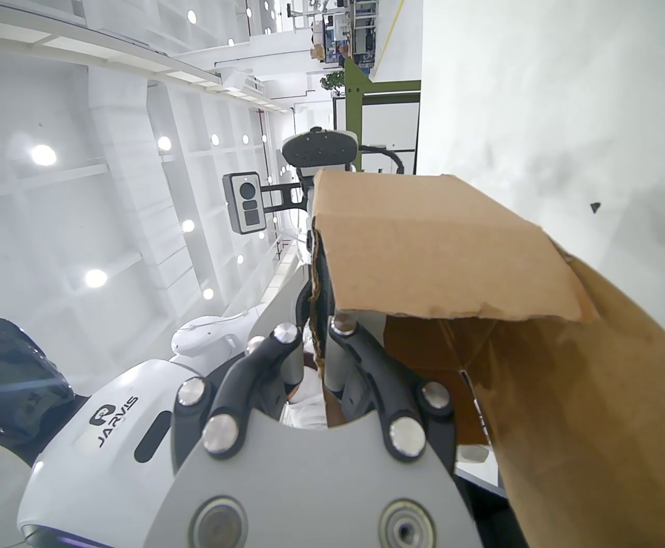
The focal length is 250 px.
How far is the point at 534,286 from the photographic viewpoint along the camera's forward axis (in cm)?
7.3

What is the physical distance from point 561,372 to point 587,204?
15.4 cm

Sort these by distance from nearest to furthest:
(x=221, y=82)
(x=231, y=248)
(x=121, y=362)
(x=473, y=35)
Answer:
(x=473, y=35) < (x=121, y=362) < (x=221, y=82) < (x=231, y=248)

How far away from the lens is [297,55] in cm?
380.5

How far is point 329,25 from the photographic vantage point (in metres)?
3.37

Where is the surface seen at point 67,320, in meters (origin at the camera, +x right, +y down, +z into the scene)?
(-3.572, 0.802, 3.028)

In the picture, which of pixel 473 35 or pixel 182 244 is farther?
pixel 182 244

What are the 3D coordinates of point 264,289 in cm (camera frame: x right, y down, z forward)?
(-177.5, 72.7, 655.1)

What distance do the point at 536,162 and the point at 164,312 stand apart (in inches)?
213.01

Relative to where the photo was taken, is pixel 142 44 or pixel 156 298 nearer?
pixel 142 44

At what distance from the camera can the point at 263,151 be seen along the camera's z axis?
6547 mm

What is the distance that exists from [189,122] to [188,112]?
177 mm

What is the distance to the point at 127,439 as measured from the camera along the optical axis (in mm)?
288

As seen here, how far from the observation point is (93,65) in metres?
2.80

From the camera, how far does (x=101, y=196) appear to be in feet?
11.40

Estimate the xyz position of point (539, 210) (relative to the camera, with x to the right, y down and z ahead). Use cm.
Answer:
(18.6, -4.6, 21.1)

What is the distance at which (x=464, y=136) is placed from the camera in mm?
337

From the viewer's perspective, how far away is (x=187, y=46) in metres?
3.89

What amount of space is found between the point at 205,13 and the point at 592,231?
645.8cm

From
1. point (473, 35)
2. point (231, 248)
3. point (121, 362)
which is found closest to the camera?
point (473, 35)

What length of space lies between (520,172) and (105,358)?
505.7 cm

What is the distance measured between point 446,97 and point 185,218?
5217 mm
